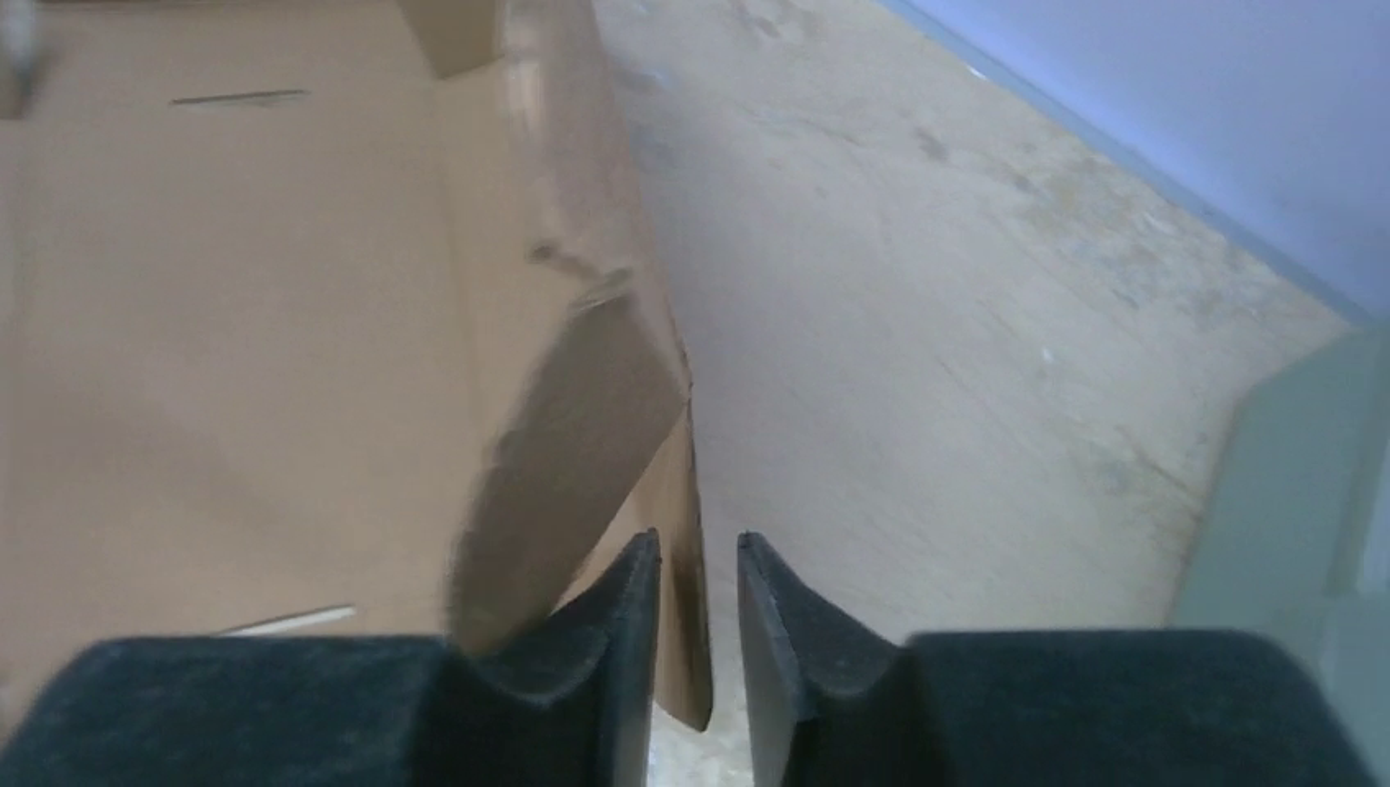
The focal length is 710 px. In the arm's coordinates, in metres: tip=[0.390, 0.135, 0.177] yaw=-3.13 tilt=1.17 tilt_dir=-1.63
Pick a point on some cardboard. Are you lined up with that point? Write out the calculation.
Cardboard: pixel (345, 359)
Where the gripper would land if lowered straight down: (645, 597)
Error right in the picture ≈ -0.135 m
Error up in the picture ≈ 0.101 m
Picture right, in the arm's axes = (cos(yaw), sin(yaw)) = (cos(-3.13), sin(-3.13)) = (-1.000, -0.012)
Picture up, in the arm's axes = (-sin(yaw), cos(yaw)) = (0.012, -1.000)
Move = error right * picture right + error up * picture up = -0.135 * (-1.000, -0.012) + 0.101 * (0.012, -1.000) = (0.136, -0.099) m
Goal = tip + move = (0.390, 0.135) + (0.136, -0.099) = (0.526, 0.036) m
Length of the move = sqrt(0.136^2 + (-0.099)^2) = 0.168 m
Lined up (within 0.02 m)? 0.168 >= 0.02, so no
